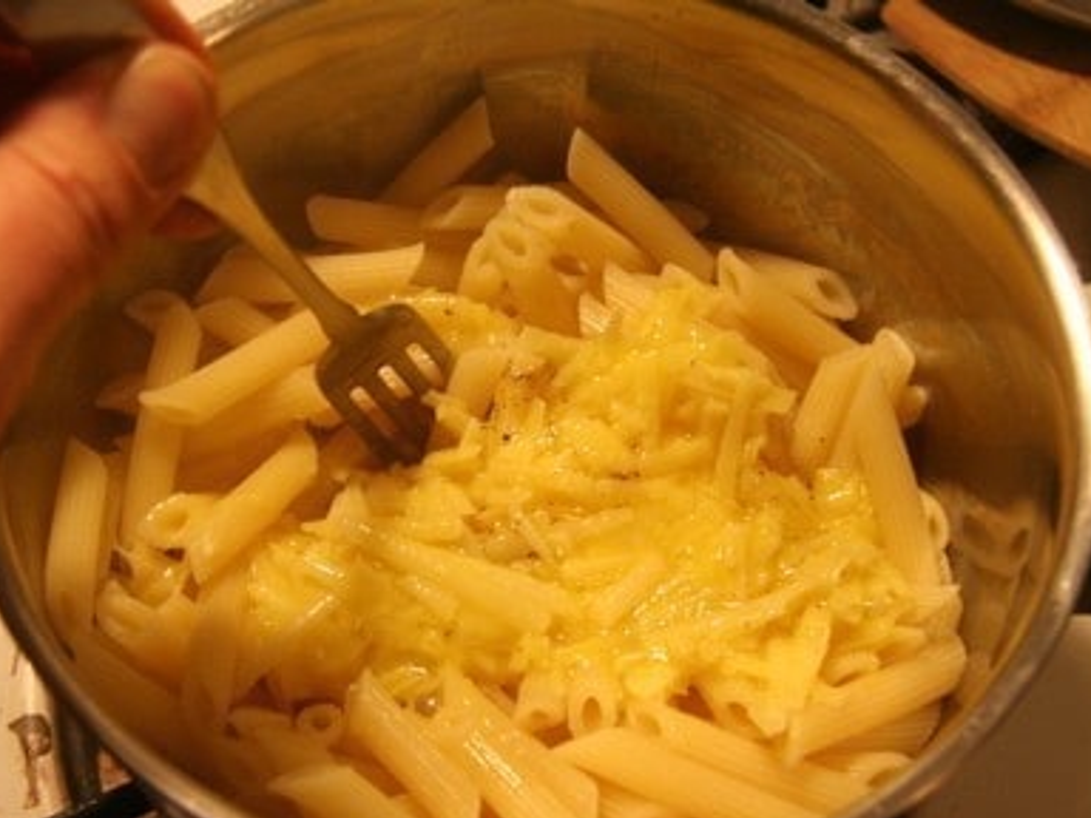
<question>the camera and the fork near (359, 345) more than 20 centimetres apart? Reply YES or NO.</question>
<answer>YES</answer>
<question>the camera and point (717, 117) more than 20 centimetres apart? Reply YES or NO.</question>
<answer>YES</answer>
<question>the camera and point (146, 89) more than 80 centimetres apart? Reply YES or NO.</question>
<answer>NO</answer>
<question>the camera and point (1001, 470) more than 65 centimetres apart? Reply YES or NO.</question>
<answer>NO</answer>
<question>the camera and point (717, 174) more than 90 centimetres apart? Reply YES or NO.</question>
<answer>NO</answer>
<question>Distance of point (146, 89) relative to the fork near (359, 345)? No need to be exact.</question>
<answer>about 0.12 metres</answer>
